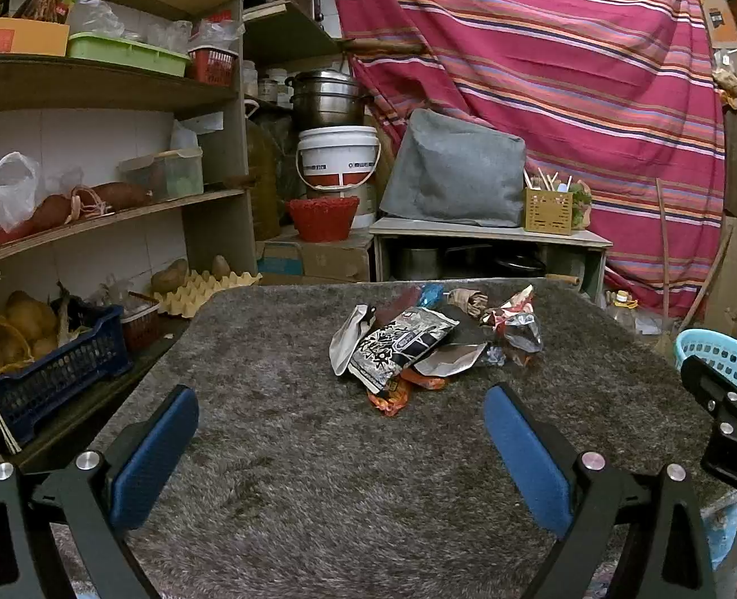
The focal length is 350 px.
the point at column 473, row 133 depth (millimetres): 980
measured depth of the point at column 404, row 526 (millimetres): 215
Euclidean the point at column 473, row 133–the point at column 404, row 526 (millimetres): 1073
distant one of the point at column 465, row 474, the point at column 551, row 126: point at column 551, row 126
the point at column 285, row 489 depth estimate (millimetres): 249
